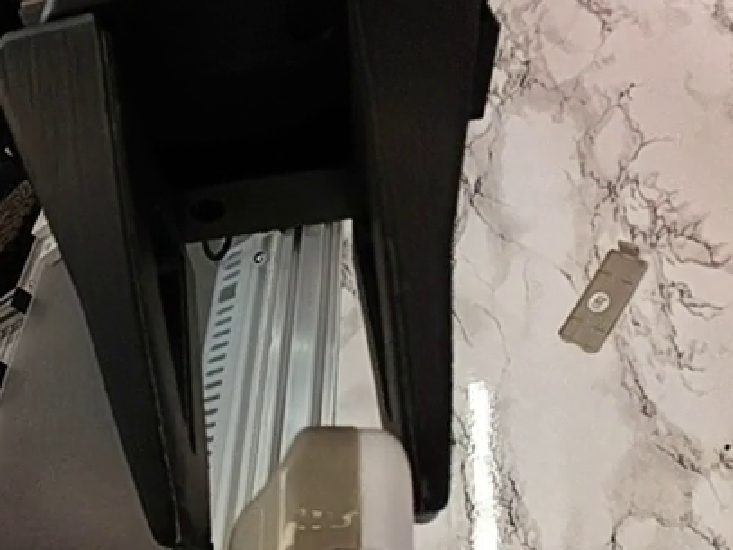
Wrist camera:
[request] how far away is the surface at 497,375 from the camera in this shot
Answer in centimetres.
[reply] About 31.7 cm
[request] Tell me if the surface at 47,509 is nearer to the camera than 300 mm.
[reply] Nope
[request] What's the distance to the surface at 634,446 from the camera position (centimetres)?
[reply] About 25.6 cm
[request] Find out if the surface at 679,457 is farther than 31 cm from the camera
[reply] Nope
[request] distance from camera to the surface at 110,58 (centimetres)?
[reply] About 8.1 cm
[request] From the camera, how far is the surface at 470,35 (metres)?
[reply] About 0.086 m
